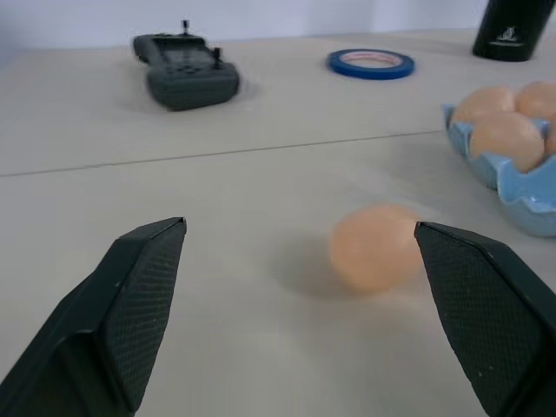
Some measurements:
The point at (140, 334) and the point at (162, 109): which one is nearer to the camera? -> the point at (140, 334)
How far is the point at (145, 287) from the point at (140, 334)? Round it. Spell it out. -> one centimetre
Checking: how far is the point at (377, 266) from my camera right now? Round it. Spell it out. -> fifteen centimetres
Which is nearest the camera out of the point at (139, 328) and the point at (153, 70)? -> the point at (139, 328)
Camera-to-point at (145, 287) range? Round it. Spell it out. -> seven centimetres
